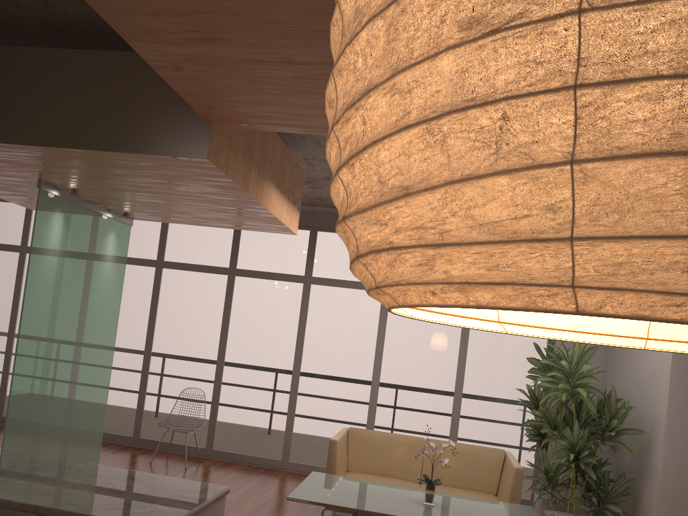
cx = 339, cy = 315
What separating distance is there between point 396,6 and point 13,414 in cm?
474

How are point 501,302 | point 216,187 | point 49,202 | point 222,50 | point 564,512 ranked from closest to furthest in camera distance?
1. point 501,302
2. point 222,50
3. point 216,187
4. point 49,202
5. point 564,512

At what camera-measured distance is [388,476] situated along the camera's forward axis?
6037 mm

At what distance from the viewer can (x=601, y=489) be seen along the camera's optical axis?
18.9 ft

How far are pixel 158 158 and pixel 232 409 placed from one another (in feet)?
15.9

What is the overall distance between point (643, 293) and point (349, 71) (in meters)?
0.18

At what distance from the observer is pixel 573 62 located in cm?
21

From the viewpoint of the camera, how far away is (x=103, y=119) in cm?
332

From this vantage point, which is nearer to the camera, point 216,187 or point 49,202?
point 216,187

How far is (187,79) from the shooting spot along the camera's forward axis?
2617 millimetres

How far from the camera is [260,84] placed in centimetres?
258

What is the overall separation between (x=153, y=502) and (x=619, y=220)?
279 cm

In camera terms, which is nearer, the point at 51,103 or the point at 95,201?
the point at 51,103

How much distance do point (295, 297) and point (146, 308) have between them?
2.05 meters

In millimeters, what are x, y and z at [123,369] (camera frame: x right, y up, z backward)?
(-2885, -717, -7930)

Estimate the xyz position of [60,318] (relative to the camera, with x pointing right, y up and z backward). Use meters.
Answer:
(-2.20, -0.03, -4.68)

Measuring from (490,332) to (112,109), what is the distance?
17.0ft

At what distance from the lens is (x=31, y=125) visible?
133 inches

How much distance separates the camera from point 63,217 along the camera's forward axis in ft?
15.0

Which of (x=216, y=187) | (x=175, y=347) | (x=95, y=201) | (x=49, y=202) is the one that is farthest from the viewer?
(x=175, y=347)

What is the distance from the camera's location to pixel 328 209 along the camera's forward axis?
763 cm

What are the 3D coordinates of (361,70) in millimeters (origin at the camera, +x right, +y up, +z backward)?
(11, 124, -299)

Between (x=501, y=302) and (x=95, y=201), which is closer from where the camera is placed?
(x=501, y=302)
